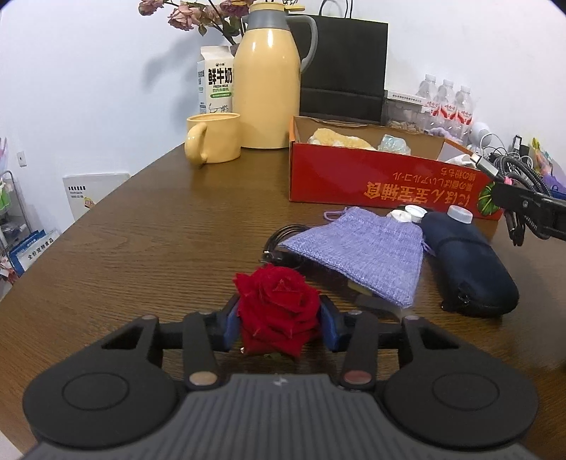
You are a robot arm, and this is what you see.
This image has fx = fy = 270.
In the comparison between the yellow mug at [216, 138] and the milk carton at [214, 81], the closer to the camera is the yellow mug.
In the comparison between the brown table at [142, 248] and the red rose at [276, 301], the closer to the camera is the red rose.
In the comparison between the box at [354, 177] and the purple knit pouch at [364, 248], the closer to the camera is the purple knit pouch.
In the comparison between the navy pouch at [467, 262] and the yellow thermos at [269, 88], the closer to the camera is the navy pouch.
